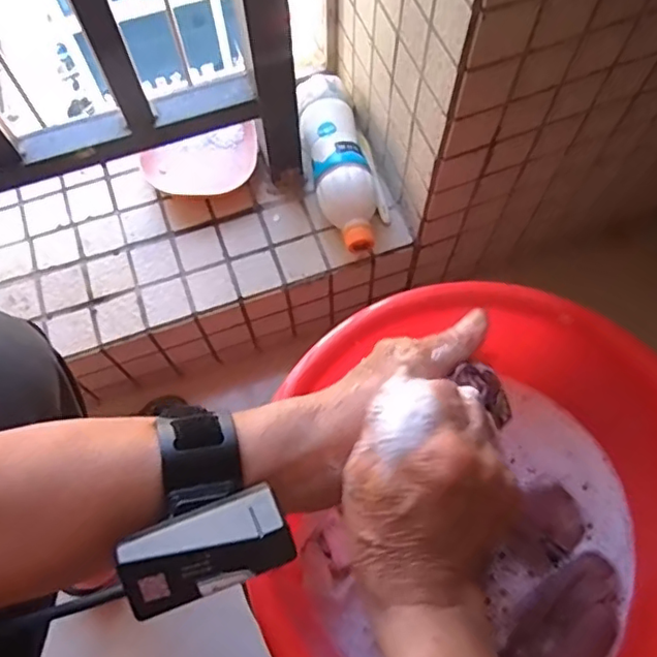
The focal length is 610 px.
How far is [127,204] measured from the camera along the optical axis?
680 mm

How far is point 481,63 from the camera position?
0.434 metres

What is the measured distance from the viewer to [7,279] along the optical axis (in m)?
0.645

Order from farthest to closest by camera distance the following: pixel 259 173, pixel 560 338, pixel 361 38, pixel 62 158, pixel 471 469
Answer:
1. pixel 259 173
2. pixel 361 38
3. pixel 62 158
4. pixel 560 338
5. pixel 471 469

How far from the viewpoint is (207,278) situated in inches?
25.25

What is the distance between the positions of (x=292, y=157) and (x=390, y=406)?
1.454ft

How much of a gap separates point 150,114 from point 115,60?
61 millimetres

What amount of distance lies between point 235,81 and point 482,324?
36.5 centimetres

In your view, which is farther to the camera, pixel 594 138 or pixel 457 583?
pixel 594 138

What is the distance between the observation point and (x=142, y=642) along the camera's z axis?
0.626 meters

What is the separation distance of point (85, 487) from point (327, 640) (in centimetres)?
30.1

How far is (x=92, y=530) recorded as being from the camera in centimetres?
25.7

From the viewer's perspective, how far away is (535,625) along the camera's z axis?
47.3cm

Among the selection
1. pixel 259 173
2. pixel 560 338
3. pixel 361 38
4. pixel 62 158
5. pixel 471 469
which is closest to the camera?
pixel 471 469

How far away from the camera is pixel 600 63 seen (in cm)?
49.1

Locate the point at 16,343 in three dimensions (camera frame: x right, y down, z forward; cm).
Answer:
(-16.9, 0.8, 32.7)

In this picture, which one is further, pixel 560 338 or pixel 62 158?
pixel 62 158

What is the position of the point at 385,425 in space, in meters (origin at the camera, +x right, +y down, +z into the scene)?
(0.026, 0.043, 0.271)

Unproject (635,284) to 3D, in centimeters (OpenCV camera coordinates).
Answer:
(44.5, -6.4, 87.6)

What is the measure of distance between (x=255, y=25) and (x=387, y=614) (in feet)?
1.492

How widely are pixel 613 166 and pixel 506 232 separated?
0.132 meters

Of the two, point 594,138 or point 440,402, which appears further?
point 594,138

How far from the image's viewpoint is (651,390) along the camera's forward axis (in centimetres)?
42.0
